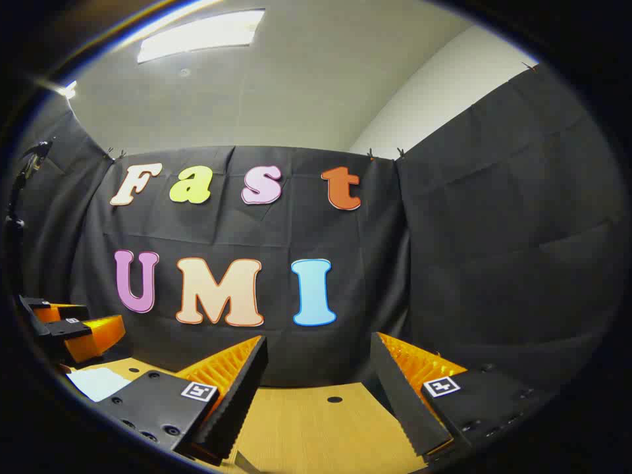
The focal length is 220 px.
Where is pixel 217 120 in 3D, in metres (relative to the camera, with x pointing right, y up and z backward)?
(-1.088, 1.477, -1.805)

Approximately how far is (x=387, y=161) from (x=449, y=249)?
0.751m

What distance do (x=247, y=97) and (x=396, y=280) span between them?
2.189 m

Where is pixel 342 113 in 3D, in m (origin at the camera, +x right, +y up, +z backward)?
(0.284, 1.516, -1.899)

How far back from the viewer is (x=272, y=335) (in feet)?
2.454

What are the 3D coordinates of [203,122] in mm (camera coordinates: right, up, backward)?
(-1267, 1477, -1780)

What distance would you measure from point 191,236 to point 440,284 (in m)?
1.114

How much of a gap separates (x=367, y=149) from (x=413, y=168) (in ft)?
3.683

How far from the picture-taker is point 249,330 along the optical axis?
736 millimetres

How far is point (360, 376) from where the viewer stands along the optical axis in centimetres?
75.2

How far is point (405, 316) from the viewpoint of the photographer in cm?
91.3

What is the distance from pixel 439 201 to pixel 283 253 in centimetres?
77.1

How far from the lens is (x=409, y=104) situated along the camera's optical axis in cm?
131.3

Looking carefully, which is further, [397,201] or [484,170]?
[397,201]

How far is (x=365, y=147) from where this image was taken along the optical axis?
205.2 centimetres

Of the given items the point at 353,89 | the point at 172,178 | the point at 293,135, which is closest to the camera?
the point at 172,178

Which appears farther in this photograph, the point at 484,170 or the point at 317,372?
the point at 317,372

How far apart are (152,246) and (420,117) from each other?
6.300 feet

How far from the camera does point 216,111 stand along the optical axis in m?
1.676

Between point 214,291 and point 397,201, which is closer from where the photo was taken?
point 214,291

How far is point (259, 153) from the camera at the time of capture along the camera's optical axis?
1048mm

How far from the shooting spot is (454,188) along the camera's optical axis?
0.775 meters

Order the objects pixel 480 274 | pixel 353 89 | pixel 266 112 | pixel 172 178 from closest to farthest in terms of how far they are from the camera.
1. pixel 480 274
2. pixel 172 178
3. pixel 353 89
4. pixel 266 112
